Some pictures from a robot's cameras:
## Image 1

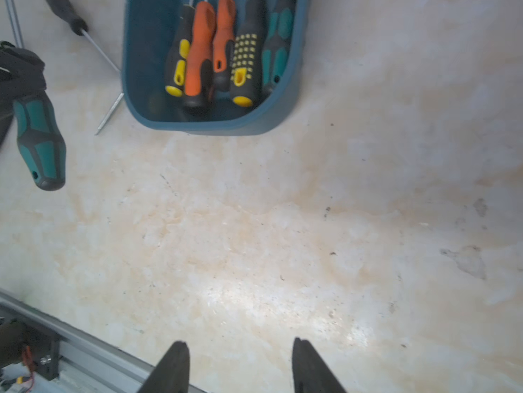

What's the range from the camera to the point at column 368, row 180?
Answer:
8.1 in
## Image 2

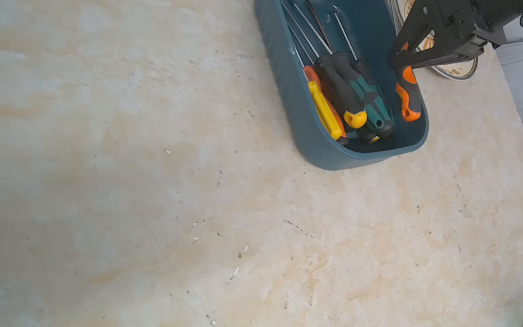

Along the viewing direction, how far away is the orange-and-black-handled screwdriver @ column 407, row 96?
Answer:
13.3 in
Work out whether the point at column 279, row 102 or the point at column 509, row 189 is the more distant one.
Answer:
the point at column 509, row 189
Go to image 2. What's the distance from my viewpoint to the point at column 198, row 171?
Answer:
11.7 in
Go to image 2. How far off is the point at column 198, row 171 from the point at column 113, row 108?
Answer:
3.1 in
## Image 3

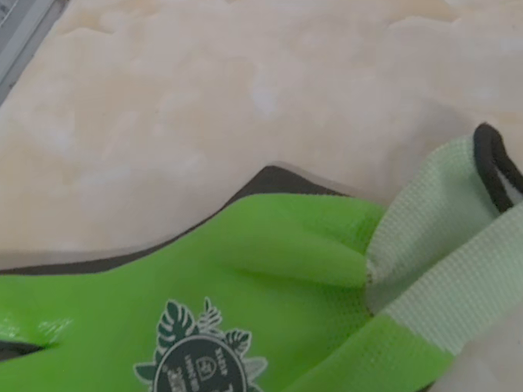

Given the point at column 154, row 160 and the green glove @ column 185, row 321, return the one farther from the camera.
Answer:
the point at column 154, row 160
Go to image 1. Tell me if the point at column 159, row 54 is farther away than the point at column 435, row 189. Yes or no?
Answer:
yes
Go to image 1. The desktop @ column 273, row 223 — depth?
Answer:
9.1 in
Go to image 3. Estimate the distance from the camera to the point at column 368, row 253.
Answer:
6.6 in
